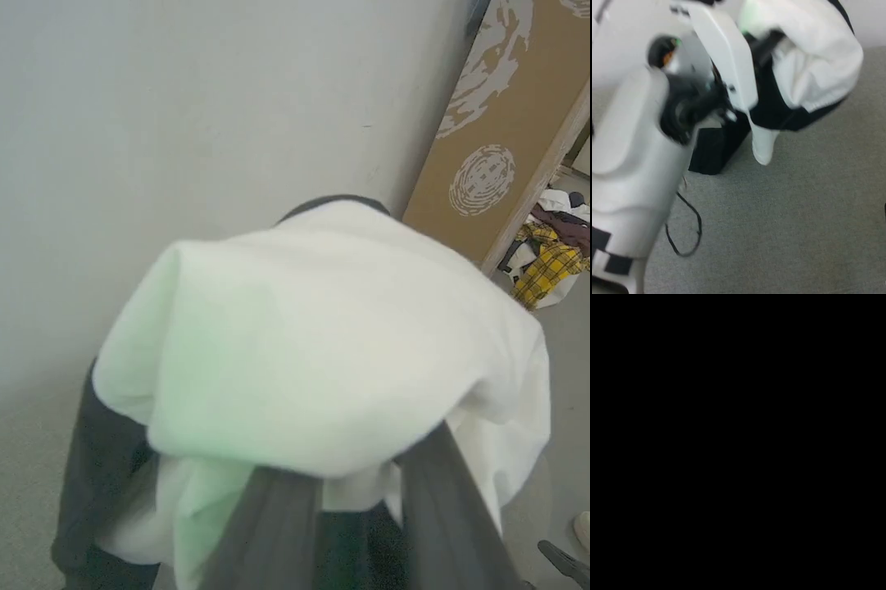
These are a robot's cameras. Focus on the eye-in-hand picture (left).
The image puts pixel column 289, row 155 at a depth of 67.4 cm.
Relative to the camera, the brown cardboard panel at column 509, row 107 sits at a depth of 83.1 cm.
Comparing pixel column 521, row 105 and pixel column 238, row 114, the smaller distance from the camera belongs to pixel column 238, row 114.
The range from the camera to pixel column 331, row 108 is 66.5 cm.
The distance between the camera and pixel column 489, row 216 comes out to 93.6 cm.
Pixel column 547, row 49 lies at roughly 72.7 cm from the camera.
